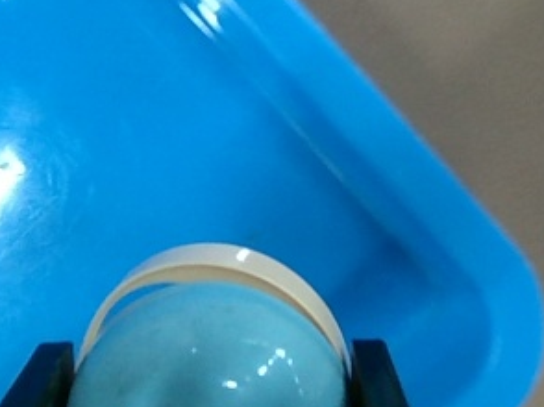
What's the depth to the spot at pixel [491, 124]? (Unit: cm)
I'd estimate 21.6 centimetres.

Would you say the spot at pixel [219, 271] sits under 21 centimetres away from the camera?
yes

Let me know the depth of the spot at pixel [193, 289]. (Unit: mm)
The spot at pixel [193, 289] sits about 147 millimetres away.

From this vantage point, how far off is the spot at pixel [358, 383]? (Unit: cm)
About 14.2 centimetres from the camera.

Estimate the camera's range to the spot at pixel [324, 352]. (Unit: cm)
14.4 centimetres from the camera.

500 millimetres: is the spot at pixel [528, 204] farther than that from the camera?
no

